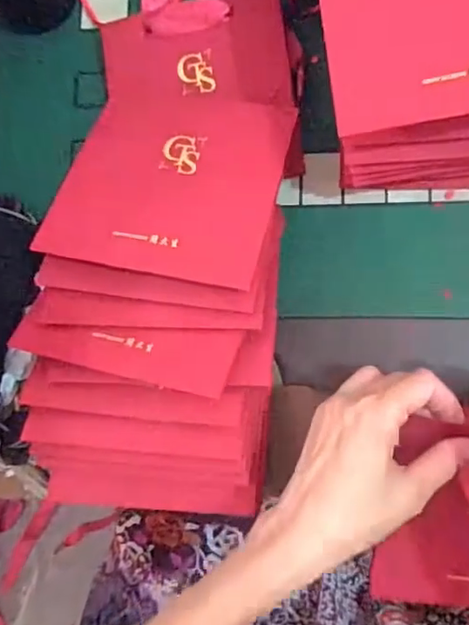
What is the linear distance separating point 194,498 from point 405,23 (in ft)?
1.045

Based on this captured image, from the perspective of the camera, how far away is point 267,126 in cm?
37.5

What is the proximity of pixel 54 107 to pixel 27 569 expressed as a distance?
2.519 feet

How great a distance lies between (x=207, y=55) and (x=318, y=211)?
0.145 meters

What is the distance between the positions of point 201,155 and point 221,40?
0.109 m

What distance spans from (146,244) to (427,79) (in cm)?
18.9

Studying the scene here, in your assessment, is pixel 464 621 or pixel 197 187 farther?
pixel 464 621

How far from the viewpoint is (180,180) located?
361mm

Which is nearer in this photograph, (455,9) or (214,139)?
(455,9)

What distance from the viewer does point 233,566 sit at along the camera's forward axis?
307 millimetres

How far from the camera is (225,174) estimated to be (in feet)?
1.170

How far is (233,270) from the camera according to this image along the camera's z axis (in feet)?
1.102

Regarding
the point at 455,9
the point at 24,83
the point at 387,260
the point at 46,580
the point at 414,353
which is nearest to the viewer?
the point at 455,9

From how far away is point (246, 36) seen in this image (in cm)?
40.7

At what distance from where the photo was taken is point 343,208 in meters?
0.398

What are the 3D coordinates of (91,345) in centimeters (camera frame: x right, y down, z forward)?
(-8.7, 2.0, 35.1)

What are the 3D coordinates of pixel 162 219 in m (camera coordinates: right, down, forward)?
(-0.044, -0.059, 0.351)

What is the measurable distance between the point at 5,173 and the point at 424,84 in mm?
337

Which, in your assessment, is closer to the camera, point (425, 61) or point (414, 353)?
point (425, 61)

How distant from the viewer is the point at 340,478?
289mm

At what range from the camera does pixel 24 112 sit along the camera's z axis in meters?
0.456

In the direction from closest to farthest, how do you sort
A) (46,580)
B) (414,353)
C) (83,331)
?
(83,331)
(414,353)
(46,580)

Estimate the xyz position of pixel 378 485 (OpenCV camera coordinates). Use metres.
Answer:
(0.077, 0.091, 0.288)
